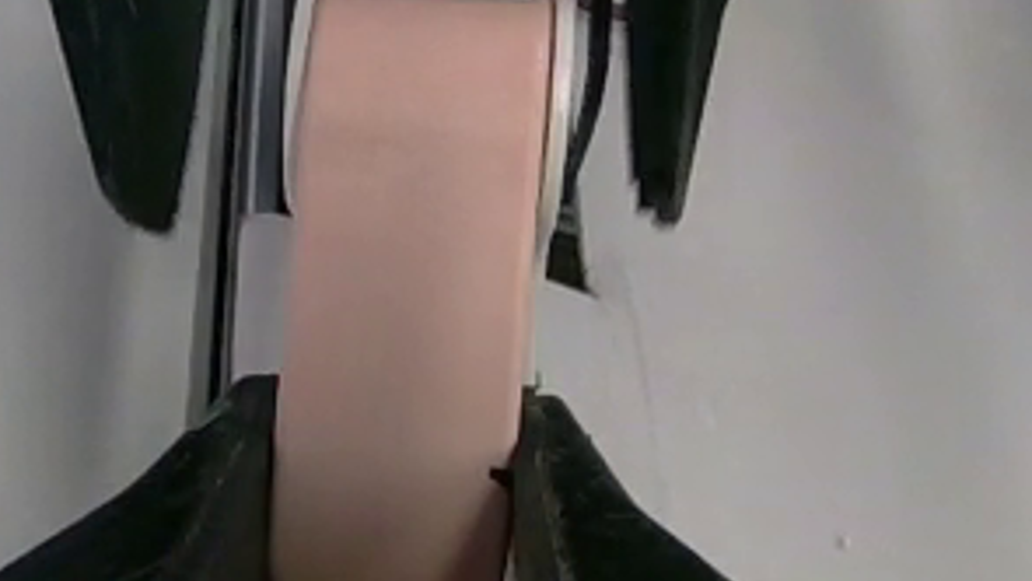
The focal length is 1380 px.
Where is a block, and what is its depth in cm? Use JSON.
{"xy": [421, 222], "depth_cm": 12.6}
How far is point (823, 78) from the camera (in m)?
0.594
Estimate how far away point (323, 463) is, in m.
0.125
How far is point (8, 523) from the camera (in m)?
0.358
